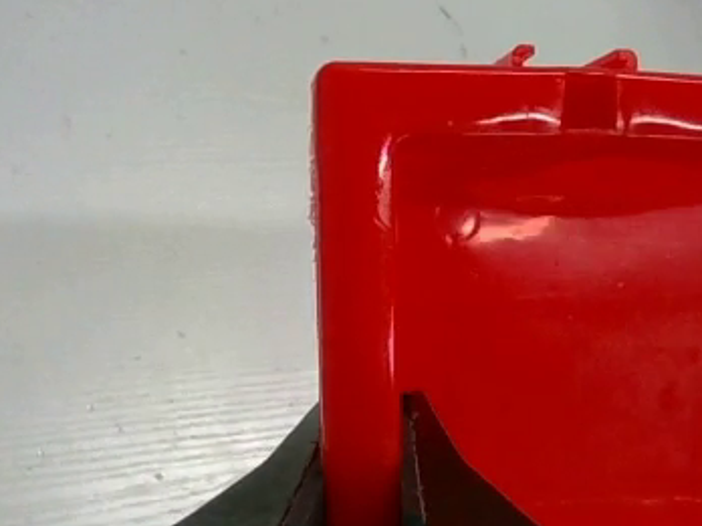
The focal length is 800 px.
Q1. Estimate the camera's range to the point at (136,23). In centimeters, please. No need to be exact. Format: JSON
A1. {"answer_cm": 45}

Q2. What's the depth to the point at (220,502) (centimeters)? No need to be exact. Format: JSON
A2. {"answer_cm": 10}

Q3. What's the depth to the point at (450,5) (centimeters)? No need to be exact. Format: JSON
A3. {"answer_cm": 54}

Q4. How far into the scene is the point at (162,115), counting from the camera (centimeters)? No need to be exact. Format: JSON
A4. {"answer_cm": 42}

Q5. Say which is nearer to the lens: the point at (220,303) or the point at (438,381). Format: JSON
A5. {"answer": "point at (438,381)"}

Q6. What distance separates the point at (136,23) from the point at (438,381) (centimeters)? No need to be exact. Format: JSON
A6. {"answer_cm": 35}

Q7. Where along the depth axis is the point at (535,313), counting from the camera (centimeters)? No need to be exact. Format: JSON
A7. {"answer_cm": 16}

